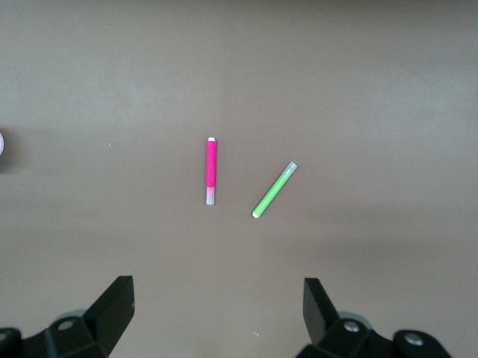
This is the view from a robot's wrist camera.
**Before grasping the green pen at (286, 174), should you move the gripper right? True or false?**
True.

**Camera frame question: should the TCP go up or down to point at the green pen at (286, 174)? Reply in plain English.**
Up from the camera's view.

